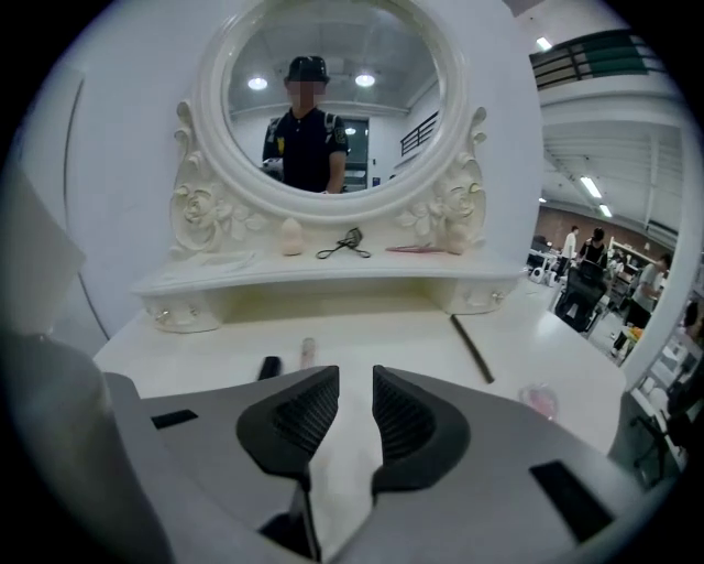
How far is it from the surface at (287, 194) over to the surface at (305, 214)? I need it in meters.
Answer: Roughly 0.045 m.
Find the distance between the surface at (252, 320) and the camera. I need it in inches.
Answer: That's 9.9 in.
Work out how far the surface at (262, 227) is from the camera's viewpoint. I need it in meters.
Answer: Close to 0.276 m.
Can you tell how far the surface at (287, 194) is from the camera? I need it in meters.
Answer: It's about 0.247 m away.
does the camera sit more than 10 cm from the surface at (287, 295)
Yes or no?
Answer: Yes
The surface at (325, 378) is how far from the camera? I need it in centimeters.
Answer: Maybe 9.0 cm.
